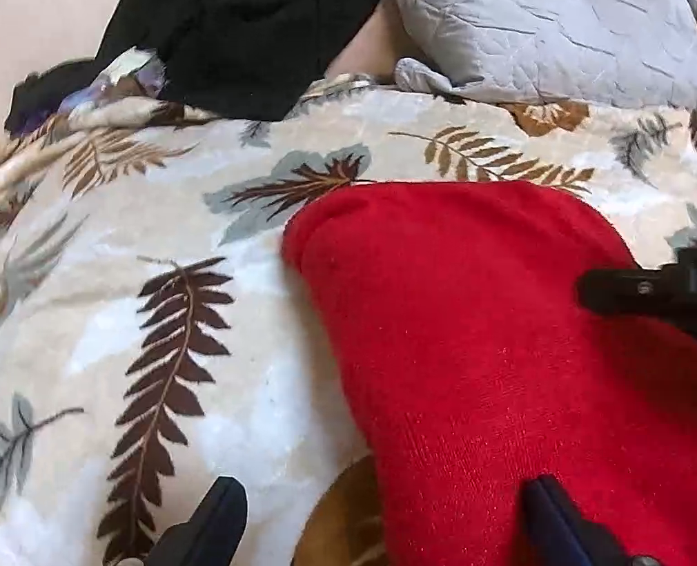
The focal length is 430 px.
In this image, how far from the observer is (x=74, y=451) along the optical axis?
165 mm

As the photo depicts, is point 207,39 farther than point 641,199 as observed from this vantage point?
Yes

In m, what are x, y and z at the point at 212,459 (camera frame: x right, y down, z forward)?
(-0.062, 0.075, 0.169)

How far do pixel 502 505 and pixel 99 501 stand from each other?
0.169 m

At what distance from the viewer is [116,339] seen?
0.218 metres

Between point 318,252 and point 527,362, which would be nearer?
point 527,362

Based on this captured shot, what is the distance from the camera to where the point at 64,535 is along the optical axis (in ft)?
0.441

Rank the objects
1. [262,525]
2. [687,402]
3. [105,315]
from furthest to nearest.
[105,315]
[262,525]
[687,402]

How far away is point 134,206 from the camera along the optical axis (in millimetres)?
321

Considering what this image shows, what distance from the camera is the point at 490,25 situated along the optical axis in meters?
0.403

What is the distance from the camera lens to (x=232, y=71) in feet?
1.509

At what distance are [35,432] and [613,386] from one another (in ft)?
0.884

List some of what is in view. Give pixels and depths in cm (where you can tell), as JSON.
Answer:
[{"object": "leaf blanket", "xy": [37, 342], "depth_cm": 21.0}, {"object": "grey pillow", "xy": [542, 4]}]

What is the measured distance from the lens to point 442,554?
0.089 metres

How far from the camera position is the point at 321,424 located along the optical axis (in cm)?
18.1

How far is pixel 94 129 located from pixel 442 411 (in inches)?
20.24

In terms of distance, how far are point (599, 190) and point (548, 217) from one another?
0.640 feet

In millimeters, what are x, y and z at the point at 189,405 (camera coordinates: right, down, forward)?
(-78, 56, 190)
